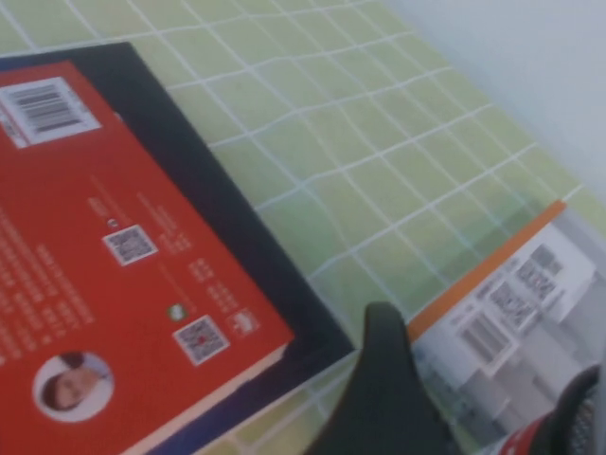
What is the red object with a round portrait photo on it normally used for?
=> It looks like a book, which is used for reading.
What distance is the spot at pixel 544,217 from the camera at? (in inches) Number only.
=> 14.0
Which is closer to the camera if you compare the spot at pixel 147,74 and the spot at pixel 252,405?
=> spot at pixel 252,405
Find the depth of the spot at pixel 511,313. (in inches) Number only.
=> 11.7
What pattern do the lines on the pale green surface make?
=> A grid of squares
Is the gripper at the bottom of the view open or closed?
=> The gripper looks open, with a gap between its fingers.
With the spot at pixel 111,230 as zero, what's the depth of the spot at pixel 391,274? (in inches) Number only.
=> 2.9
